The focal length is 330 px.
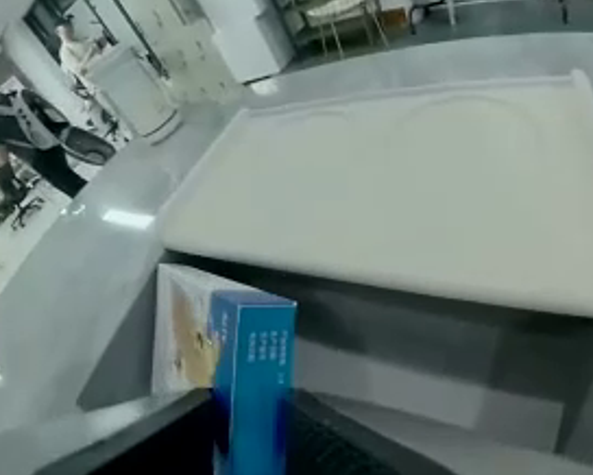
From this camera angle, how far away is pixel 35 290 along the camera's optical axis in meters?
0.377

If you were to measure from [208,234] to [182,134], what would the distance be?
1.272 ft

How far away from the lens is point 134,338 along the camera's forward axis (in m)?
0.200

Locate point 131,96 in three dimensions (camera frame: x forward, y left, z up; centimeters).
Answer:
(48.1, 26.8, 23.5)

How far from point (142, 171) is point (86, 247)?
0.521 ft

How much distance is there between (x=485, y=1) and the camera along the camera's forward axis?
1.981 meters

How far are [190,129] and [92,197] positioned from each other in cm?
21.5

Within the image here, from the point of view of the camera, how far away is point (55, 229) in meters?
0.497

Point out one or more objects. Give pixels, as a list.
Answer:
- bandage box [251, 408]

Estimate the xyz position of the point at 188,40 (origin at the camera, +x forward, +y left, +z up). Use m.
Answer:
(2.529, 0.904, 1.730)

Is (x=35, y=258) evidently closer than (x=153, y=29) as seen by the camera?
Yes

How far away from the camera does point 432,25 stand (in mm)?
2005

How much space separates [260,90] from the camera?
50.2 centimetres

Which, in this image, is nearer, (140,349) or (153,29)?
(140,349)

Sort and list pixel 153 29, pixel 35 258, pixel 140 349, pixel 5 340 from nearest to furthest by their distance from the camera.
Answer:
pixel 140 349 < pixel 5 340 < pixel 35 258 < pixel 153 29

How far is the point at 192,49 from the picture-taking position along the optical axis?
2592 mm

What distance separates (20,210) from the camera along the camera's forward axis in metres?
3.937

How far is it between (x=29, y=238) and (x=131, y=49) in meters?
4.153
